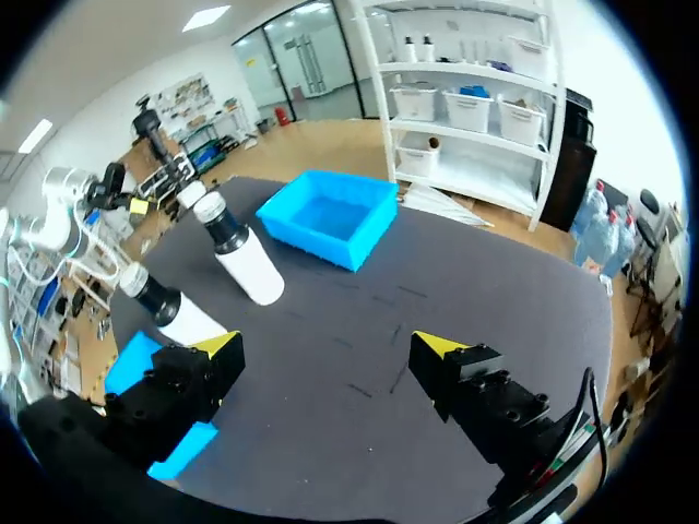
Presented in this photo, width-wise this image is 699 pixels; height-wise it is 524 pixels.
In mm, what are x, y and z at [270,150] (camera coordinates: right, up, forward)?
(-1007, 1602, 3152)

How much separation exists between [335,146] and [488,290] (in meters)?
2.721

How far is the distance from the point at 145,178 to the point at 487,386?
12.676ft

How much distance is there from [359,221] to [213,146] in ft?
13.728

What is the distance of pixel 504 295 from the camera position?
0.281m

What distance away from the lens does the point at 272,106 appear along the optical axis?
394.4cm

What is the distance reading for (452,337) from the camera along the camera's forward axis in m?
0.267

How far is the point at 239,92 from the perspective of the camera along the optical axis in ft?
12.071

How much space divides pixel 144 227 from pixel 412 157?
3.826m

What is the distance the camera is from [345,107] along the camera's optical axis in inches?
128.04

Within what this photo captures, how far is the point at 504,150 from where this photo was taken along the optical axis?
1231 mm

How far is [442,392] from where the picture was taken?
0.228ft

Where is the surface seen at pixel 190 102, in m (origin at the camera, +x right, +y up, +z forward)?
(-2.749, 2.893, 2.967)

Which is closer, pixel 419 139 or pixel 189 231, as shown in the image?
pixel 189 231

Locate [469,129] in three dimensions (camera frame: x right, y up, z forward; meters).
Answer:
(0.753, 0.719, 1.012)

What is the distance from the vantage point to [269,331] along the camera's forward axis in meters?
0.336

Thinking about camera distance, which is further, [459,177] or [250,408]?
[459,177]

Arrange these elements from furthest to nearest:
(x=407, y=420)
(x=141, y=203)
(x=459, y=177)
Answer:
(x=459, y=177) > (x=141, y=203) > (x=407, y=420)

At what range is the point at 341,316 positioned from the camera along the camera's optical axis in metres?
0.332

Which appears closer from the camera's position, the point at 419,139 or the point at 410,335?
the point at 410,335

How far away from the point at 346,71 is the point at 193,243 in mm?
3568

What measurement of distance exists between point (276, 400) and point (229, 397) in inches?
3.11

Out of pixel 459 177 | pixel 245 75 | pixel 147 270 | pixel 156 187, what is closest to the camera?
pixel 147 270
